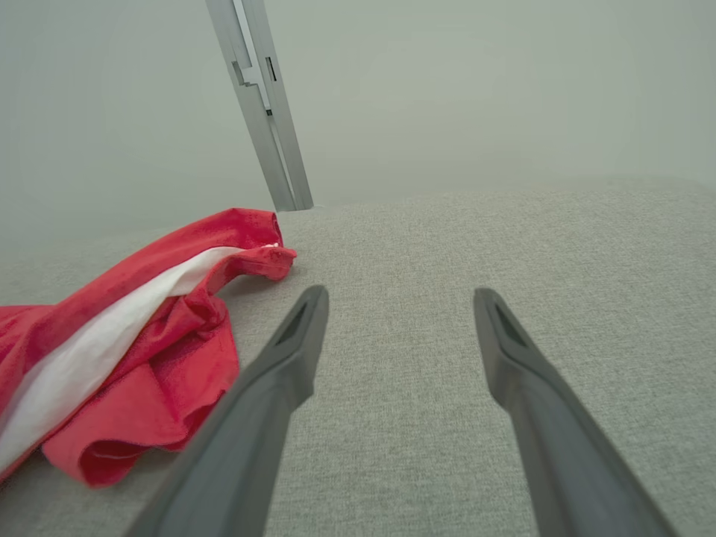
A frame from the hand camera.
[request] What distance separates pixel <66, 149> from the camera in inches? Leave out the unit.
[reply] 26.5
[request] Estimate the camera's range to the grey fabric tabletop located at <581, 247>. In inches, please. Leave out the unit.
[reply] 10.7
[request] Can you see whether pixel <409, 309> or pixel <476, 500> is farther from the camera?
[reply] pixel <409, 309>
[request] Which sits closer to the camera, pixel <646, 471> or pixel <77, 168>, in this frame?
[reply] pixel <646, 471>
[request] From where the camera is, is pixel <6, 272> the more distant one compared to pixel <514, 272>? Answer yes or no.
[reply] Yes
